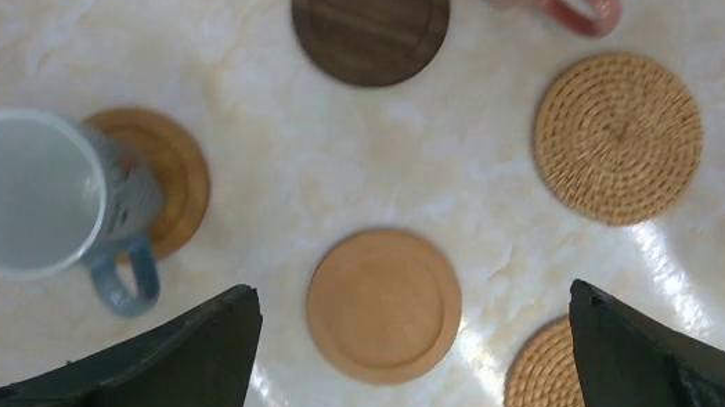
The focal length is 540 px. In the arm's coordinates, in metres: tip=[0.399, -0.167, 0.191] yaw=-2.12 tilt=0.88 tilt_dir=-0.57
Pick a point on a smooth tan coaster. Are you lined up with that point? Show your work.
Smooth tan coaster: at (383, 305)
Going straight down, the gripper lands at: (409, 264)
Gap right in the picture ~ -0.015 m
Gap up in the picture ~ -0.023 m
Picture right, in the arm's axes = (cos(yaw), sin(yaw)) = (cos(-2.12), sin(-2.12)) = (-0.522, -0.853)
Picture up, in the arm's axes = (-sin(yaw), cos(yaw)) = (0.853, -0.522)
Move = gap right * picture right + gap up * picture up = -0.015 * (-0.522, -0.853) + (-0.023) * (0.853, -0.522) = (-0.012, 0.025) m
Target = tip + move = (0.399, -0.167) + (-0.012, 0.025) = (0.387, -0.142) m
Distance to move = sqrt((-0.012)**2 + 0.025**2) = 0.028 m
Lined up (within 0.02 m)? 0.028 >= 0.02, so no
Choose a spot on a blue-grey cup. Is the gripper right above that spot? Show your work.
Blue-grey cup: at (35, 191)
Going straight down, the gripper lands at: (409, 264)
Gap right in the picture ~ -0.192 m
Gap up in the picture ~ 0.040 m
Picture right, in the arm's axes = (cos(yaw), sin(yaw)) = (cos(-2.12), sin(-2.12)) = (-0.522, -0.853)
Picture up, in the arm's axes = (-sin(yaw), cos(yaw)) = (0.853, -0.522)
Move = gap right * picture right + gap up * picture up = -0.192 * (-0.522, -0.853) + 0.040 * (0.853, -0.522) = (0.134, 0.143) m
Target = tip + move = (0.399, -0.167) + (0.134, 0.143) = (0.533, -0.024) m
Distance to move = sqrt(0.134**2 + 0.143**2) = 0.196 m
Lined up (within 0.02 m)? 0.196 >= 0.02, so no
